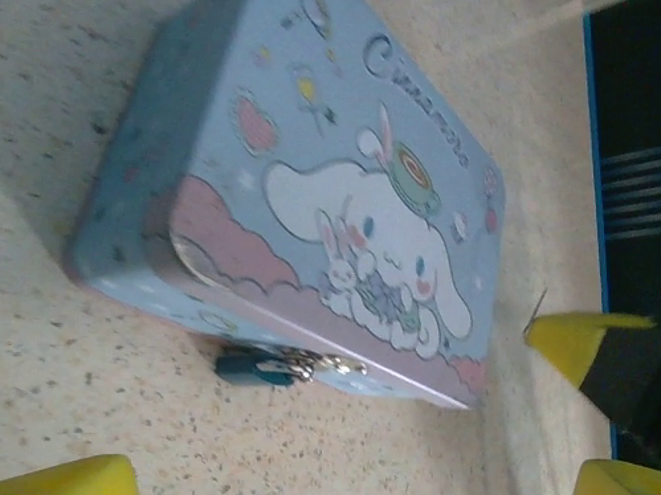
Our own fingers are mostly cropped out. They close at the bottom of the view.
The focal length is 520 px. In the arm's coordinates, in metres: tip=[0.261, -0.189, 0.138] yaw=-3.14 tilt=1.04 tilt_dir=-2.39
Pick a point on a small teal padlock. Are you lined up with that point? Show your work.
Small teal padlock: pixel (258, 365)
Where the gripper would land, going straight down: (64, 430)
Gap right in the image ≈ 0.061 m
Gap up in the image ≈ 0.023 m
Image right, in the arm's axes = (cos(yaw), sin(yaw)) = (cos(-3.14), sin(-3.14)) = (-1.000, -0.002)
Image up, in the arm's axes = (-sin(yaw), cos(yaw)) = (0.002, -1.000)
Move = gap right · image right + gap up · image up = 0.061 · (-1.000, -0.002) + 0.023 · (0.002, -1.000) = (-0.061, -0.023) m
Target = tip + move = (0.261, -0.189) + (-0.061, -0.023) = (0.200, -0.212) m
Distance to move = √((-0.061)² + (-0.023)²) = 0.065 m
Lined up (within 0.02 m)? 0.065 ≥ 0.02, so no
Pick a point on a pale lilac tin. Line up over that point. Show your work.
Pale lilac tin: pixel (321, 178)
Where the gripper would land, going straight down: (64, 430)
Gap right in the image ≈ 0.043 m
Gap up in the image ≈ 0.084 m
Image right, in the arm's axes = (cos(yaw), sin(yaw)) = (cos(-3.14), sin(-3.14)) = (-1.000, -0.002)
Image up, in the arm's axes = (-sin(yaw), cos(yaw)) = (0.002, -1.000)
Move = gap right · image right + gap up · image up = 0.043 · (-1.000, -0.002) + 0.084 · (0.002, -1.000) = (-0.043, -0.084) m
Target = tip + move = (0.261, -0.189) + (-0.043, -0.084) = (0.218, -0.273) m
Distance to move = √((-0.043)² + (-0.084)²) = 0.094 m
Lined up already (within 0.02 m)? 0.094 ≥ 0.02, so no
